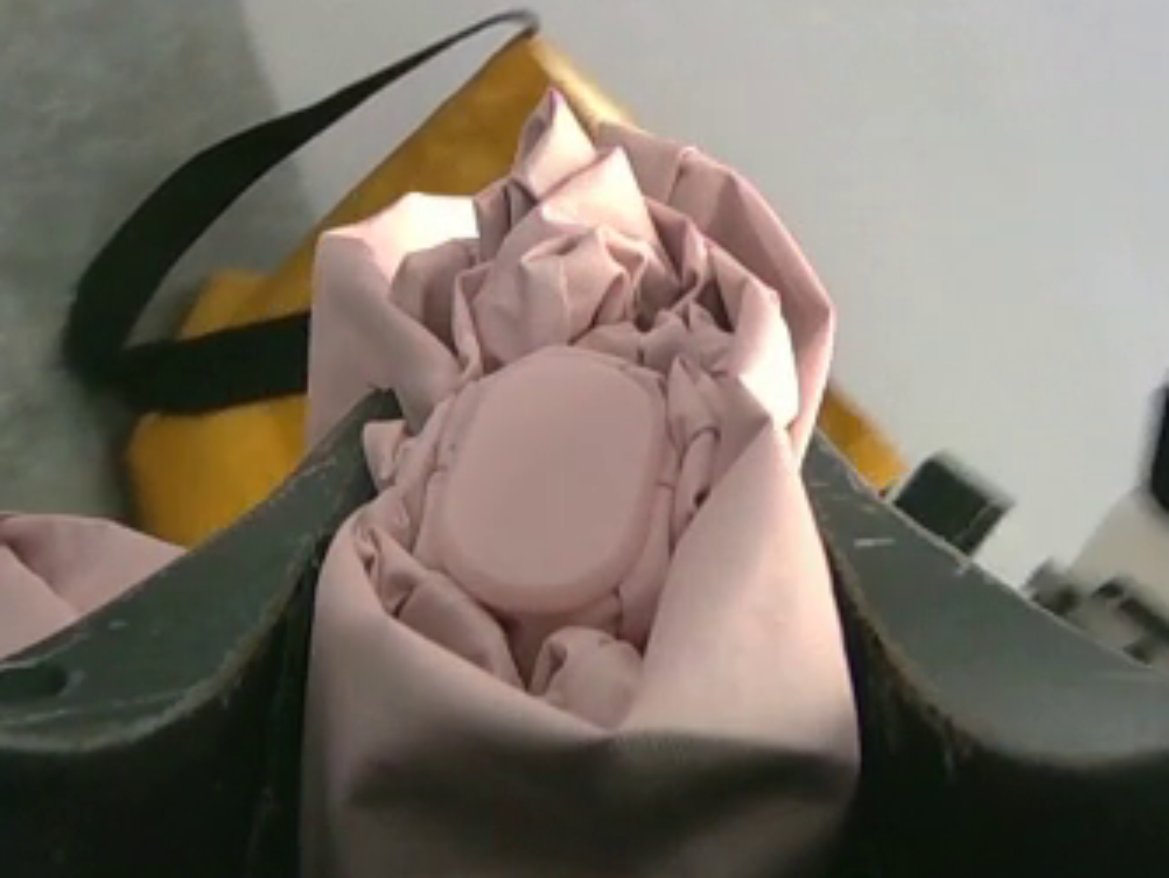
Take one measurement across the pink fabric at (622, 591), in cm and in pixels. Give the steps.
Actual size ≈ 3.5 cm
Opposite edges: (320, 591), (831, 591)
Apparent size = 831 - 320 = 511 px
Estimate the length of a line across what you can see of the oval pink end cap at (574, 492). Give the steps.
Actual size ≈ 1.6 cm
Opposite edges: (457, 454), (647, 517)
Apparent size = √((647 - 457)² + (517 - 454)²) = 200 px
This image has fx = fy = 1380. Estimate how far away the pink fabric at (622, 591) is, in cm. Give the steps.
Distance from the camera = focal length × actual size / apparent size = 1380 × 3.5 / 511 = 9.5 cm
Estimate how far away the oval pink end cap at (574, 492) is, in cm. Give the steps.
Distance from the camera = focal length × actual size / apparent size = 1380 × 1.6 / 200 = 11.0 cm
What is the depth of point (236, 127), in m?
0.799
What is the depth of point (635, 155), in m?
0.141
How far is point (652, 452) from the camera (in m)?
0.107
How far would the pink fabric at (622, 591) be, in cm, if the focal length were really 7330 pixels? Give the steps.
Distance from the camera = focal length × actual size / apparent size = 7330 × 3.5 / 511 = 50.2 cm
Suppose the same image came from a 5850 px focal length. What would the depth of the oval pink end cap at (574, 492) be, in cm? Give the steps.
Distance from the camera = focal length × actual size / apparent size = 5850 × 1.6 / 200 = 46.8 cm
